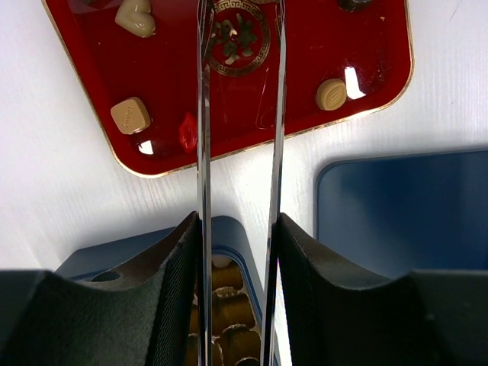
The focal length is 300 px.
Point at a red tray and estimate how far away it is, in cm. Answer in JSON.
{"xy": [320, 46], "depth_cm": 22.9}
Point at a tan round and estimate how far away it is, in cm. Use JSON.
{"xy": [331, 94], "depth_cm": 22.7}
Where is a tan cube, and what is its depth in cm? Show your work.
Location: (130, 114)
Edge pixels: (123, 101), (138, 132)
Apparent size = √((138 − 123)² + (132 − 101)²) = 34 px
True size ≈ 2.6 cm
Distance = focal length × true size / apparent size = 300 × 2.6 / 34 = 22.9 cm
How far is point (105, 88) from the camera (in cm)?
23.6
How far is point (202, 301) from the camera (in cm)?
12.5
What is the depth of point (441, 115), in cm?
24.9
